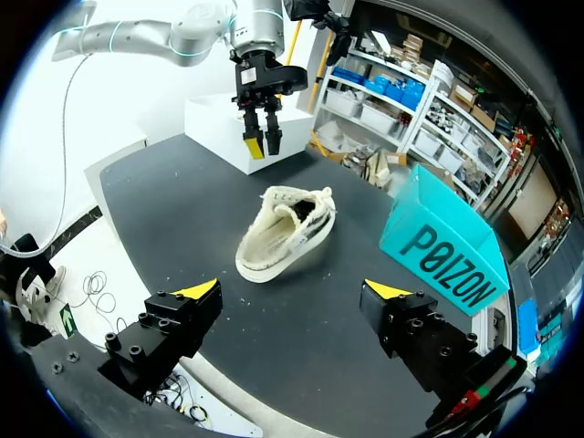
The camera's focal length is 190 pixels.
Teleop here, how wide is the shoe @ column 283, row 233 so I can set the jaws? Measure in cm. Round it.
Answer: Something like 12 cm.
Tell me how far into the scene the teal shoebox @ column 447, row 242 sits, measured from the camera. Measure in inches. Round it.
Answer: 12 in.
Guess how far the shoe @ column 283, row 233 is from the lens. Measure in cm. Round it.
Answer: The camera is 36 cm from the shoe @ column 283, row 233.
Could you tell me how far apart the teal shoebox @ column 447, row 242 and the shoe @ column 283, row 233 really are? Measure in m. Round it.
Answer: The distance is about 0.35 m.
